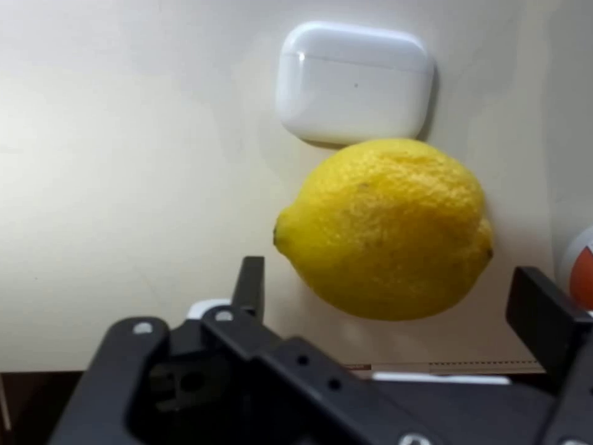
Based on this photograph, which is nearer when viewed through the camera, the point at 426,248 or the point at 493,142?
the point at 426,248

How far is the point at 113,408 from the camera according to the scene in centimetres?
8.3

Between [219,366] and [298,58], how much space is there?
0.117m

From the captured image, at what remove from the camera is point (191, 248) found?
205 mm

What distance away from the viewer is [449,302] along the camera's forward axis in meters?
0.154

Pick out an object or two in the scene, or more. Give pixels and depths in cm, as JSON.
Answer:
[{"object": "white case", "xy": [353, 89], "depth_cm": 17.4}, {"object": "bright yellow lemon", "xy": [386, 231], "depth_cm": 14.3}]

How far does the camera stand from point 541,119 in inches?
7.43

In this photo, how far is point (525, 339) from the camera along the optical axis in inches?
5.76

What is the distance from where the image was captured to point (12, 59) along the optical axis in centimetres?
19.1

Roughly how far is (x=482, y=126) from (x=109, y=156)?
0.526 ft

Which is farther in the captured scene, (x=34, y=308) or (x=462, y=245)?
(x=34, y=308)

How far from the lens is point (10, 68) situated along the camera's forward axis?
7.55 inches

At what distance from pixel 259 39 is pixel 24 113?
0.104m

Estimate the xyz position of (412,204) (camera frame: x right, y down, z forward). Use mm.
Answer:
(37, -6, 141)

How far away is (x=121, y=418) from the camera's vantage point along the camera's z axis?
0.080 metres

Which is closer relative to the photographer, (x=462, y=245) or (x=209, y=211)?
(x=462, y=245)

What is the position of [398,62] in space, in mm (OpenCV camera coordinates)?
(39, -61, 173)

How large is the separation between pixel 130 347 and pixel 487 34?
0.175 m
